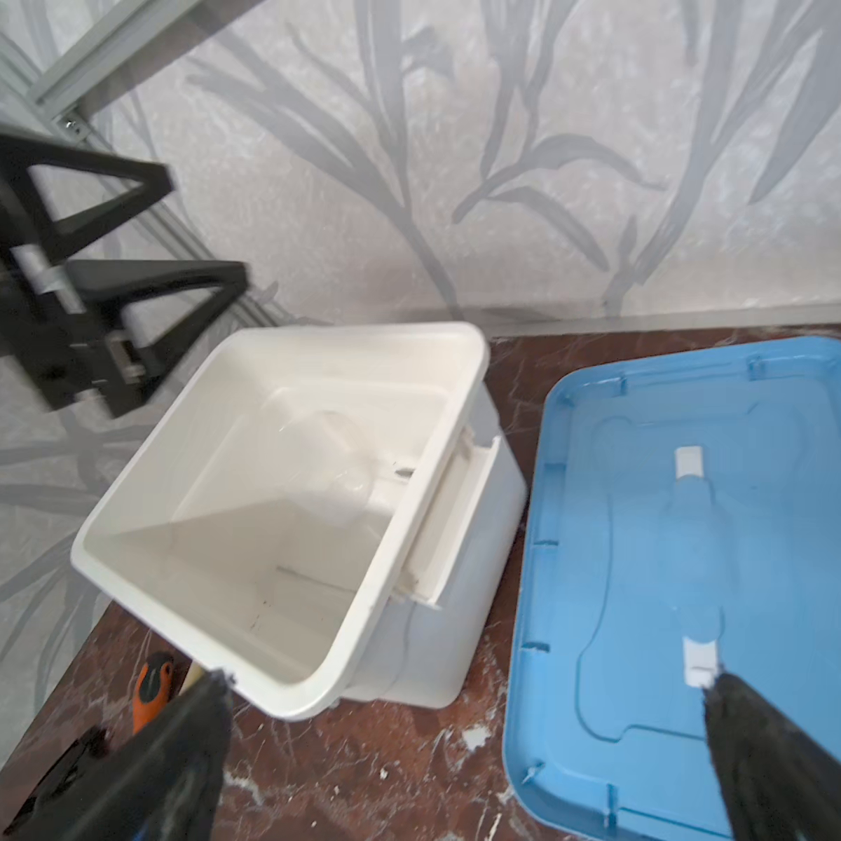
Would a move to the left bring the gripper in line with the blue lid located at (776,556)?
no

Is the gripper going to be short of the blue lid located at (776,556) even after moving 40 centimeters in the direction it points?
no

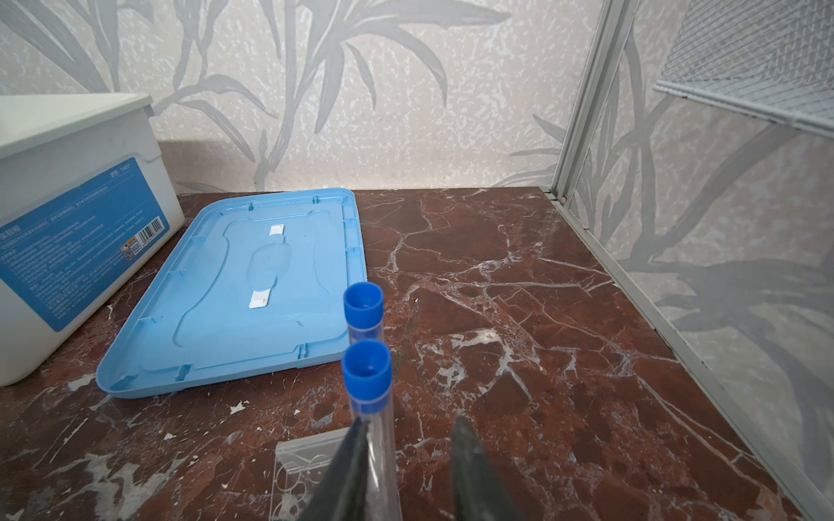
Would a move to the left bring the gripper in line with the blue lid located at (363,295)?
yes

Is the gripper going to be short of the blue lid located at (363,295) even after moving 2 centimeters in the direction it points?
yes

